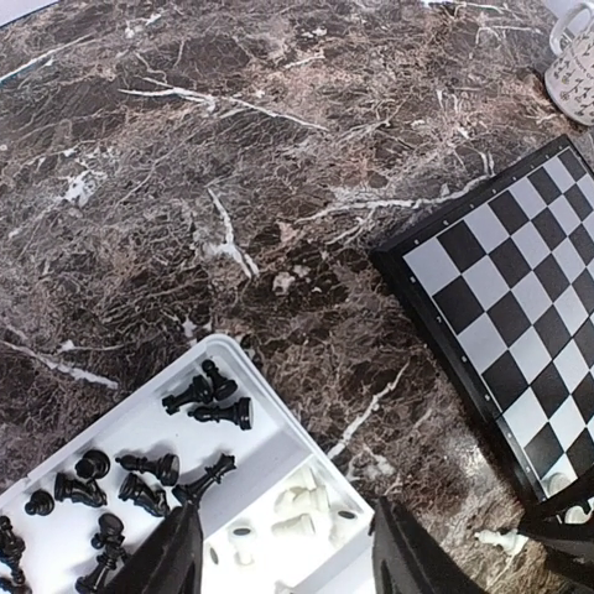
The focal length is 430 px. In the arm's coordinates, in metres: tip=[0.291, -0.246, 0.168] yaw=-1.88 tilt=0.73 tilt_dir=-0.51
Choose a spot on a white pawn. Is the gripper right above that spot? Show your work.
White pawn: at (297, 526)
Going straight down, the gripper lands at: (242, 467)
Offset right in the picture ≈ 0.031 m
Offset up in the picture ≈ -0.036 m
Picture right, in the arm's axes = (cos(yaw), sin(yaw)) = (cos(-1.88), sin(-1.88)) = (-0.304, -0.953)
Picture up, in the arm's axes = (-sin(yaw), cos(yaw)) = (0.953, -0.304)
Move = offset right × picture right + offset up × picture up = 0.031 × (-0.304, -0.953) + (-0.036) × (0.953, -0.304) = (-0.044, -0.019) m
New position = tip + move = (0.291, -0.246) + (-0.044, -0.019) = (0.247, -0.265) m
Distance to move = √((-0.044)² + (-0.019)²) = 0.048 m
Lined up (within 0.02 m)? 0.048 ≥ 0.02, so no
